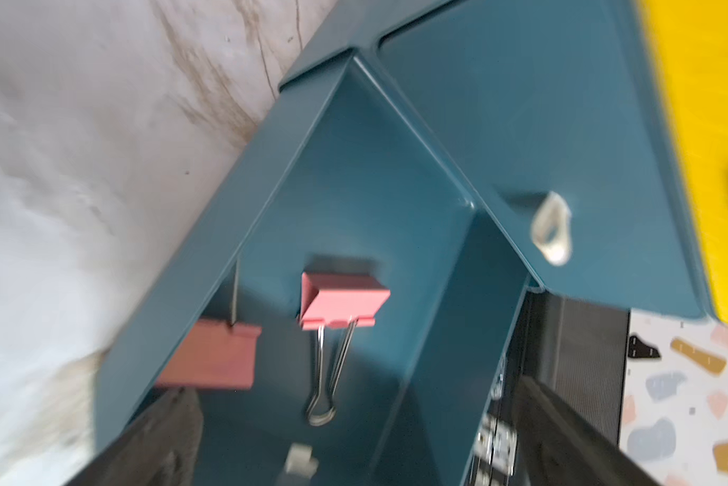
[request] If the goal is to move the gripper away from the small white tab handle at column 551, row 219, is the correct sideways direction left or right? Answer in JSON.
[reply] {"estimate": "left"}
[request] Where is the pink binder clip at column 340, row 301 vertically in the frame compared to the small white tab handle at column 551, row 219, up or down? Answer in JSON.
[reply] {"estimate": "down"}
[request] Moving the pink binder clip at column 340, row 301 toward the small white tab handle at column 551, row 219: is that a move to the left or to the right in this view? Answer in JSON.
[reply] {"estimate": "right"}
